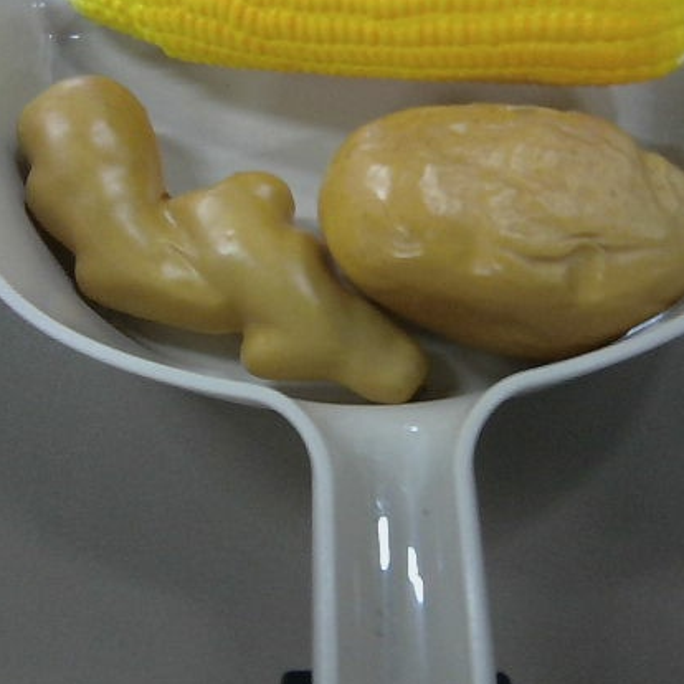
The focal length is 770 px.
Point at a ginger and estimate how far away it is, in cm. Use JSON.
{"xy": [213, 261], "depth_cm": 18.4}
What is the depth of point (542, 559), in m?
0.201
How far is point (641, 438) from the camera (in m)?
0.208
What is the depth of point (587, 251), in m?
0.167
